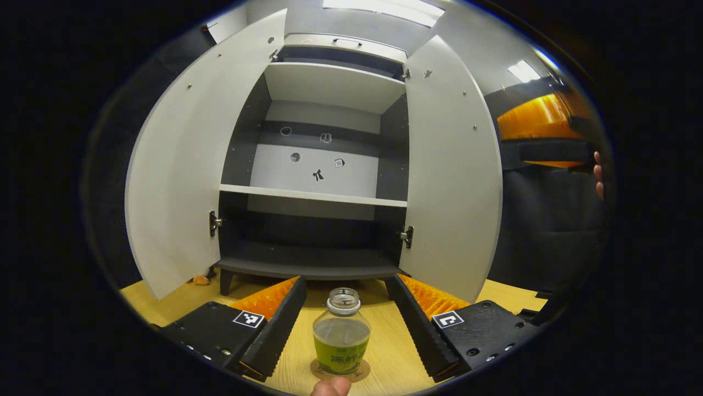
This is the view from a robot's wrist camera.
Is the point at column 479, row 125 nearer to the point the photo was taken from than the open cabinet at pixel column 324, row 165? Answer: yes
